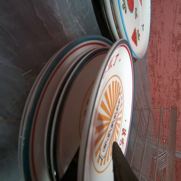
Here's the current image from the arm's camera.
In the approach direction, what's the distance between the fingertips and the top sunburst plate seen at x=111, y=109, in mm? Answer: 45 mm
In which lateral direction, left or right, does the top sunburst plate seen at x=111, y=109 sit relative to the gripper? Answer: right
